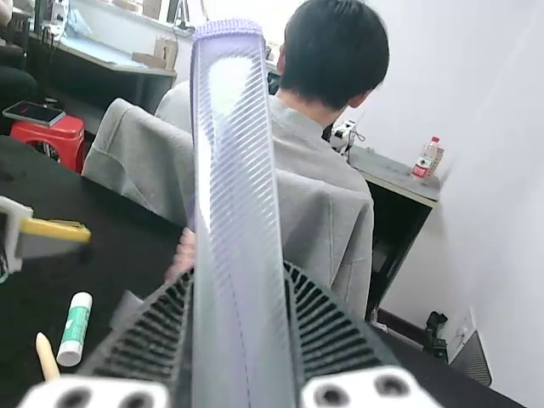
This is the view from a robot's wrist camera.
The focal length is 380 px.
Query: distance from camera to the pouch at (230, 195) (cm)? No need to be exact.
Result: 12 centimeters, roughly.
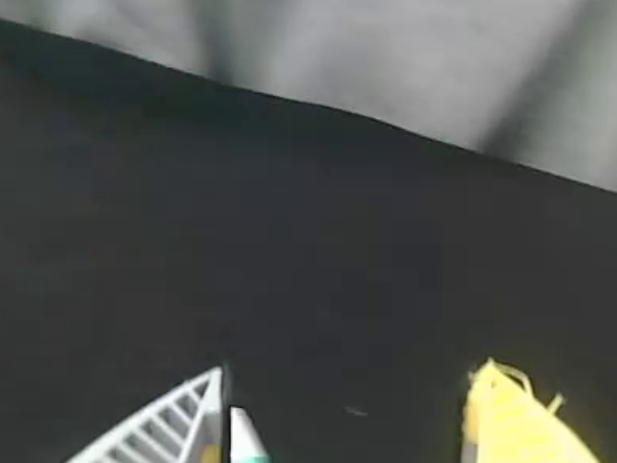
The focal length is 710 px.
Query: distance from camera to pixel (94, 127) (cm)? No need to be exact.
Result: 37 centimeters, roughly.
